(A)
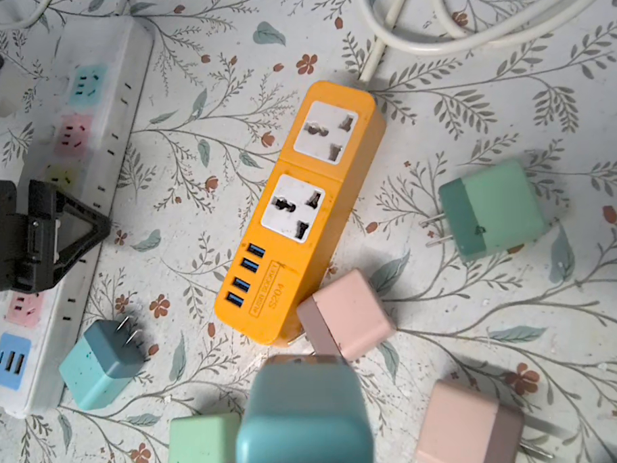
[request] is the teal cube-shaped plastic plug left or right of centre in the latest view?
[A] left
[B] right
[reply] [B]
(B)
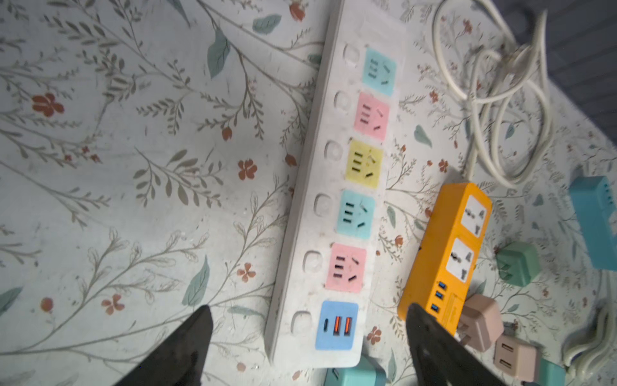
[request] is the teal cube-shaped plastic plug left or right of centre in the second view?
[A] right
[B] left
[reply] [A]
